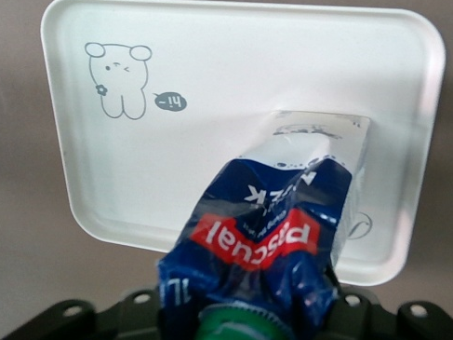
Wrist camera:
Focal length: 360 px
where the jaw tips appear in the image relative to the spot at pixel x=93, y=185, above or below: Below
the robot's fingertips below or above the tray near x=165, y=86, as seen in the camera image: Below
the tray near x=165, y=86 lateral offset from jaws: Left: 8.2 centimeters
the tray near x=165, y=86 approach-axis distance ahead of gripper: 14.0 centimeters
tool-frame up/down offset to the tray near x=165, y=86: Up: 8.7 centimeters
